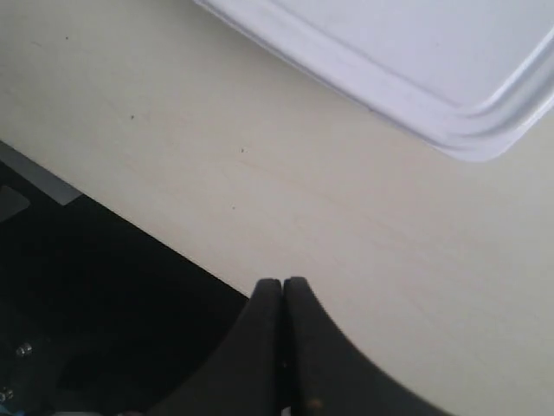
| direct distance the surface at (262, 78)–the surface at (188, 204) (mm) | 89 |
| direct distance the surface at (435, 30)–the surface at (350, 337) (mm) | 168 |
| direct distance the surface at (431, 359)–the surface at (475, 168) (mm) | 105 |
| closer to viewer the surface at (188, 204) vs the surface at (475, 168) | surface at (475, 168) |
